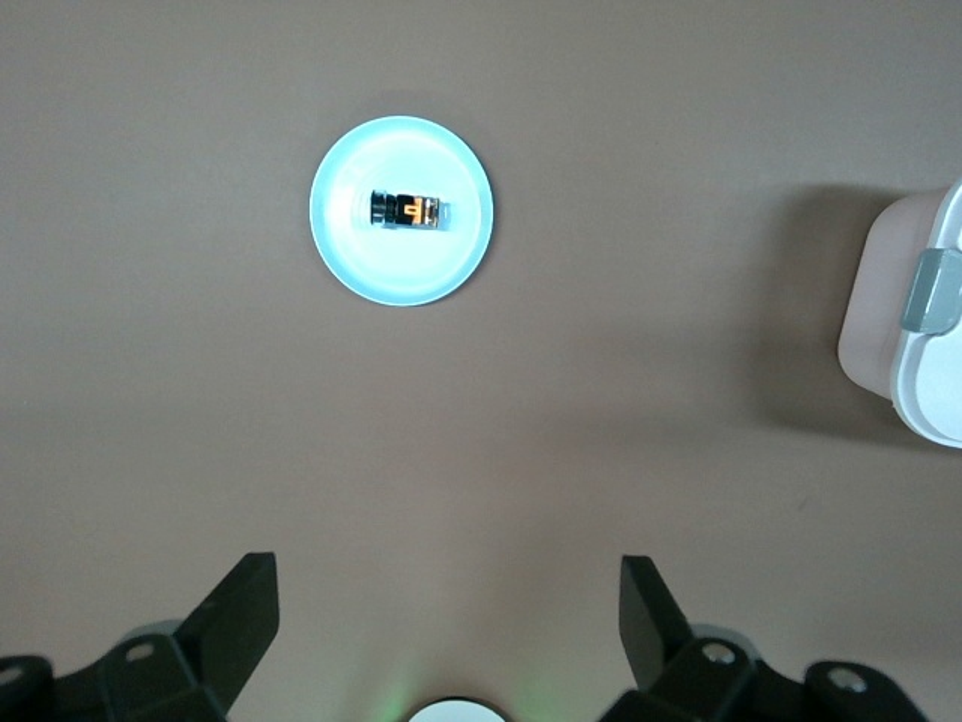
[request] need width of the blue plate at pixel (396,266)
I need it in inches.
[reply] 7.2 in
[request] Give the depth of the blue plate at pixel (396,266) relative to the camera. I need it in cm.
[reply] 60.4 cm
